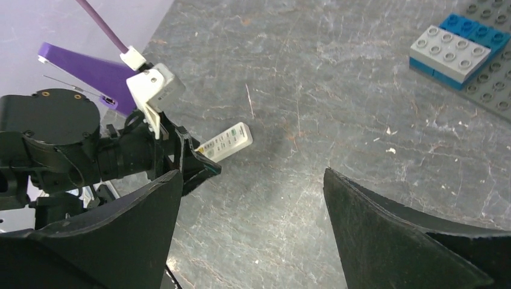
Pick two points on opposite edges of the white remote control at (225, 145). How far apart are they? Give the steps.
Actual span ≈ 3.9 cm
Edges: (219, 134), (231, 155)
Span in the image = √((231 - 219)² + (155 - 134)²) = 24 px
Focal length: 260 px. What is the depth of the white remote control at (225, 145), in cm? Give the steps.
Depth = focal length · actual span / span in the image = 260 · 3.9 / 24 = 42.2 cm
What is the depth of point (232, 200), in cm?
41.1
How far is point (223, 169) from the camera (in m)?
0.434
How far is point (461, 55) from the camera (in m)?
0.265
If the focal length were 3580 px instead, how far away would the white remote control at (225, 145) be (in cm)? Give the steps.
Depth = focal length · actual span / span in the image = 3580 · 3.9 / 24 = 581.8 cm
